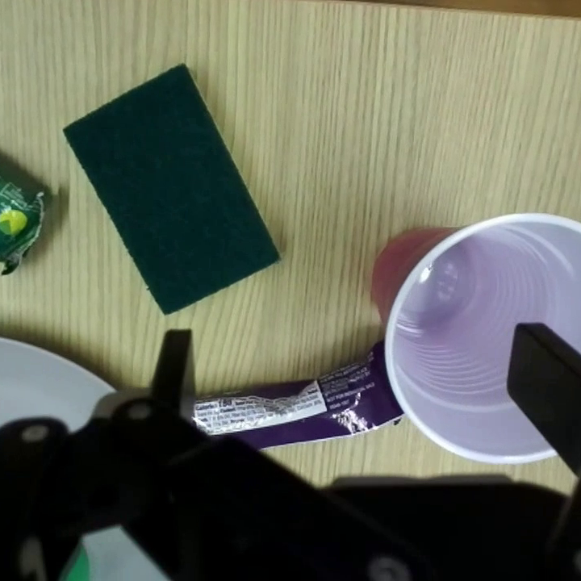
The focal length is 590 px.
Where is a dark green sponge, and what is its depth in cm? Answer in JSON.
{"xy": [152, 154], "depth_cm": 29.7}
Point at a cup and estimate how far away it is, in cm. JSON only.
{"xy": [507, 271], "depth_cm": 29.4}
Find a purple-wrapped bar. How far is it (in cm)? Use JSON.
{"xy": [291, 412], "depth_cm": 31.4}
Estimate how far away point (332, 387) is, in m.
0.312
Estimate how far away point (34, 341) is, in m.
0.337
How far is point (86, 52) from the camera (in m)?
0.307
